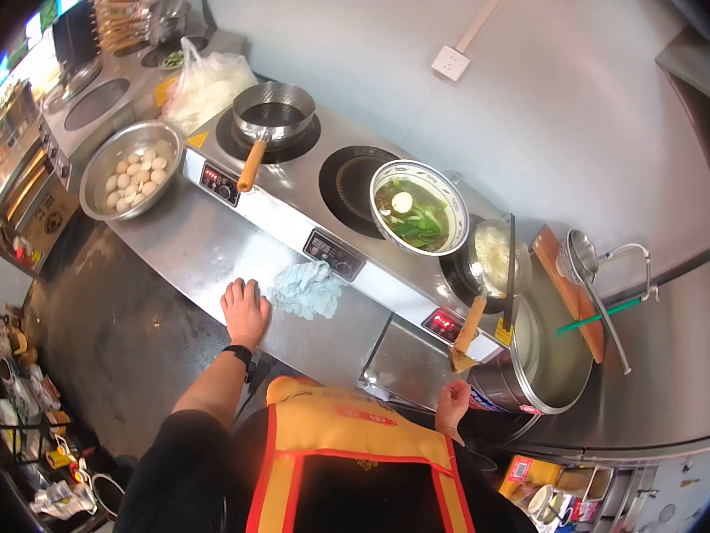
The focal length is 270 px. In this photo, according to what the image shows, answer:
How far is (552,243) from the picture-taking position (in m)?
0.88

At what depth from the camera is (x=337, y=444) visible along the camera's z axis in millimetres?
235

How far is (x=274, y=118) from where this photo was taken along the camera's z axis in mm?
627

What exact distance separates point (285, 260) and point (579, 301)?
1.17 meters

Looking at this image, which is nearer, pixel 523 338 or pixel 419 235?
pixel 419 235

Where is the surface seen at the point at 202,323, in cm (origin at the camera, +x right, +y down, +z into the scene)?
(-78.2, 29.1, 121.9)

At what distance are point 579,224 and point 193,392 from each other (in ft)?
4.54

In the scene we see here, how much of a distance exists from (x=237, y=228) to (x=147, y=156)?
0.39 metres

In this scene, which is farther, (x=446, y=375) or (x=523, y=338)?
(x=523, y=338)

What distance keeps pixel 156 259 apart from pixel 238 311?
0.28 meters

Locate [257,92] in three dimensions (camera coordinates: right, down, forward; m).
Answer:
(-0.243, -0.425, 0.539)

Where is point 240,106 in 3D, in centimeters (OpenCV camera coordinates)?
(-28.2, -38.9, 54.0)

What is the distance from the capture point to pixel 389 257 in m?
0.63

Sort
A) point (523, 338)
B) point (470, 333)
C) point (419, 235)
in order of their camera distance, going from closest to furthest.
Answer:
point (470, 333) → point (419, 235) → point (523, 338)

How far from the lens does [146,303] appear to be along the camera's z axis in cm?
118.5

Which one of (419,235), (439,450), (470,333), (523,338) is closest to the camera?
(439,450)

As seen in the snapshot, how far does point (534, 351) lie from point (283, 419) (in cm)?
138.7

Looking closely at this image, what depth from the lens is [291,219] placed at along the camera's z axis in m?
0.59

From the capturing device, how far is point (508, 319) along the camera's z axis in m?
0.54

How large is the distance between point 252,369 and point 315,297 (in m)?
0.23

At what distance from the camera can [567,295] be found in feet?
2.81

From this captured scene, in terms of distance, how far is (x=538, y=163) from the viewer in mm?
826
